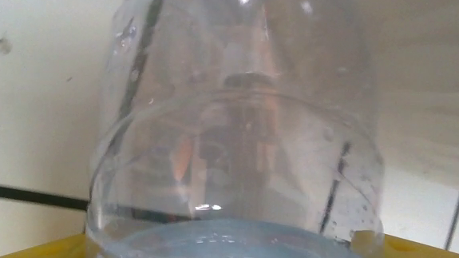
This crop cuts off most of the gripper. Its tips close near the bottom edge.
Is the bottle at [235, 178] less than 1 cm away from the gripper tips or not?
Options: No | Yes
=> No
